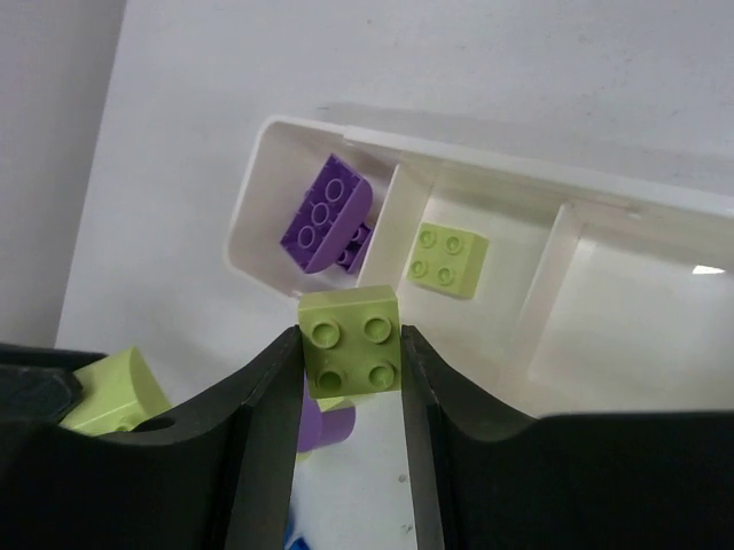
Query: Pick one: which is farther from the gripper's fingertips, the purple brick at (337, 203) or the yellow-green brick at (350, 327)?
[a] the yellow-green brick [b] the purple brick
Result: [b] the purple brick
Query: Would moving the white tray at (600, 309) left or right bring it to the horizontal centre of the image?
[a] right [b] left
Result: [b] left
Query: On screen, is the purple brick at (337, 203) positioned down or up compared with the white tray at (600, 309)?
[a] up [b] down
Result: [a] up
